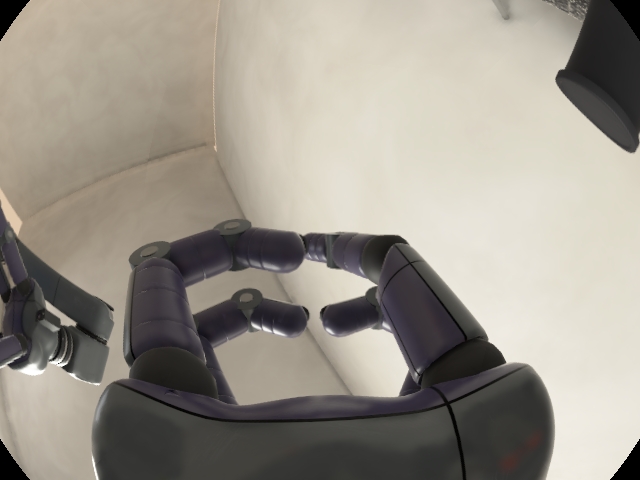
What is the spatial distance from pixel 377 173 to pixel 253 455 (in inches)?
23.92

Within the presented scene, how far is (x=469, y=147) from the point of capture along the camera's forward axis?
13.35 inches

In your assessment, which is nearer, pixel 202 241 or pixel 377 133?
pixel 202 241

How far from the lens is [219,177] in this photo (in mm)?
2317

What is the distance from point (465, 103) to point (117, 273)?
2307mm

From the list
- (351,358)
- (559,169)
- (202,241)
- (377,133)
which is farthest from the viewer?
(351,358)

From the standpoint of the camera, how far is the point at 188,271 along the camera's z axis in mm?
82

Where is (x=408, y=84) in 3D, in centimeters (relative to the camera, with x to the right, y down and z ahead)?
(19.3, -33.8, 38.7)

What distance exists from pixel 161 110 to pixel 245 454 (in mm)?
3131

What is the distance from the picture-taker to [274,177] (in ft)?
3.79

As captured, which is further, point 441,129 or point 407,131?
point 407,131

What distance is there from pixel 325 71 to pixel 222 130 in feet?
5.80

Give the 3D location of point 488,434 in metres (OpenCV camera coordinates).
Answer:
(0.025, 0.029, 0.018)

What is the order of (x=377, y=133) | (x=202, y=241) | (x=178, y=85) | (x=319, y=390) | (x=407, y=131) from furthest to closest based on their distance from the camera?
(x=178, y=85) → (x=319, y=390) → (x=377, y=133) → (x=407, y=131) → (x=202, y=241)

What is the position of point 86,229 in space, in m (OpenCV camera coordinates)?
(-2.473, -0.111, 1.488)

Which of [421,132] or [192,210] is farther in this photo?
[192,210]

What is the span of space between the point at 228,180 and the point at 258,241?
2464 millimetres

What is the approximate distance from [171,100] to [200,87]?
38.6cm

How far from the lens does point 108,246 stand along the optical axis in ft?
4.83

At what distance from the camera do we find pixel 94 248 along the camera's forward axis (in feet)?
4.63

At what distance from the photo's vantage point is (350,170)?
2.143ft

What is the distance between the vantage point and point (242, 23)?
0.90 meters

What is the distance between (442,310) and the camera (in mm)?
50
